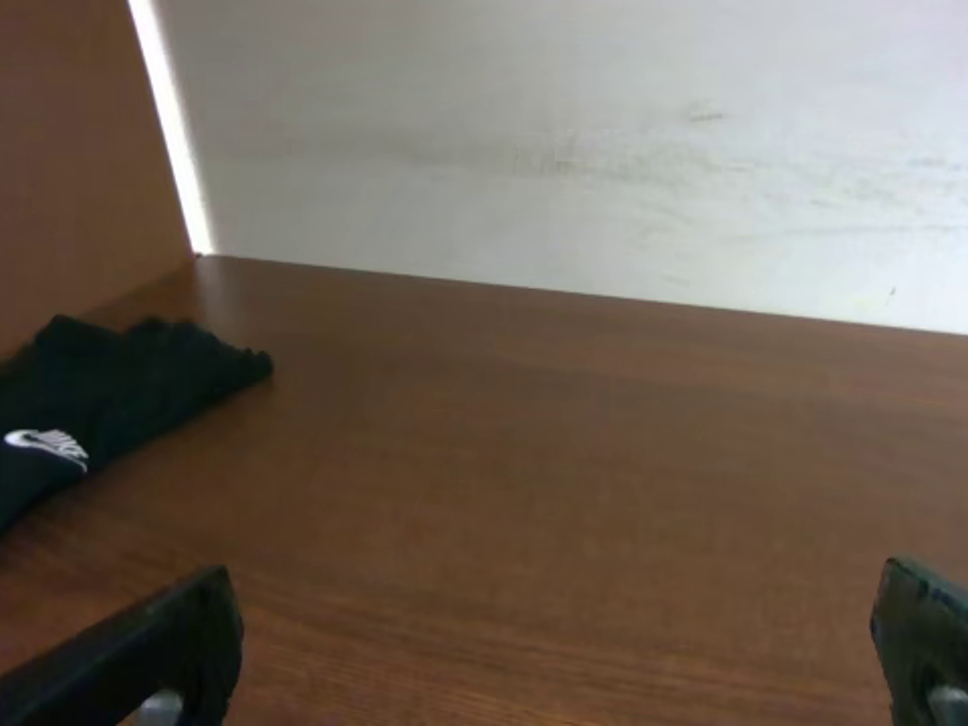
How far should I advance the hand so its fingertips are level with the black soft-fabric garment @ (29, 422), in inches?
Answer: roughly 10.0 inches
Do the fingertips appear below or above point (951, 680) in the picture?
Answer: above
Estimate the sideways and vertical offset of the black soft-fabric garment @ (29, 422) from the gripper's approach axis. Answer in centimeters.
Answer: left by 31.3 centimeters, down by 12.6 centimeters
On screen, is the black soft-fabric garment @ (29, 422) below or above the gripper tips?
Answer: above
